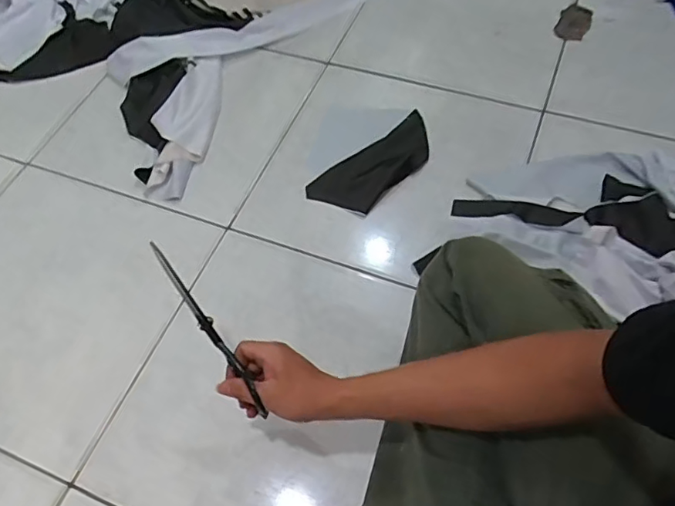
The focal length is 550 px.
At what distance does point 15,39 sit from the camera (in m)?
1.111

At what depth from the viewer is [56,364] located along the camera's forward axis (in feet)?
2.448

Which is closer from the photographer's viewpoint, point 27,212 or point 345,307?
point 345,307

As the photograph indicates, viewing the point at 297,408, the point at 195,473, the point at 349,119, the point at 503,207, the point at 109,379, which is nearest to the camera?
the point at 297,408

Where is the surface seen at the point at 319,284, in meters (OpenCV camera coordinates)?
(-0.025, 0.044, 0.784)

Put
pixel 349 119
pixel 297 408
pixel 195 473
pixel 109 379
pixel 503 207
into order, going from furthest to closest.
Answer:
pixel 349 119 → pixel 503 207 → pixel 109 379 → pixel 195 473 → pixel 297 408

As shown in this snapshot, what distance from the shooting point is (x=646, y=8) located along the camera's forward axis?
1069 mm

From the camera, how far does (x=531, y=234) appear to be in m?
0.772

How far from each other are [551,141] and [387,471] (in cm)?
58.9

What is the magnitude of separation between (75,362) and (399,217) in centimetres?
49.7

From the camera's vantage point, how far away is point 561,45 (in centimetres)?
100.3

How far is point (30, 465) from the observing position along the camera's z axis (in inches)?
26.60

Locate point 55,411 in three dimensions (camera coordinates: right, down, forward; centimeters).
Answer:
(-36.3, 20.4, 70.9)

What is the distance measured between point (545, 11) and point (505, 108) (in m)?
0.265

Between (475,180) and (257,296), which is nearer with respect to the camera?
(257,296)

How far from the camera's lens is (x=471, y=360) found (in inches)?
19.92

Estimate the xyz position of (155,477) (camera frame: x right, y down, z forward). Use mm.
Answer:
(-217, 267, 656)

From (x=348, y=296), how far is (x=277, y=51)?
0.542 m

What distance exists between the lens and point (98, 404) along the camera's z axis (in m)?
0.712

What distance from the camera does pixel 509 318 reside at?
0.574 meters

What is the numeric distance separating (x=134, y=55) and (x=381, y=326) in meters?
0.694

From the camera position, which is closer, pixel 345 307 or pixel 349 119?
pixel 345 307

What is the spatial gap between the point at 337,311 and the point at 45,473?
0.410 metres
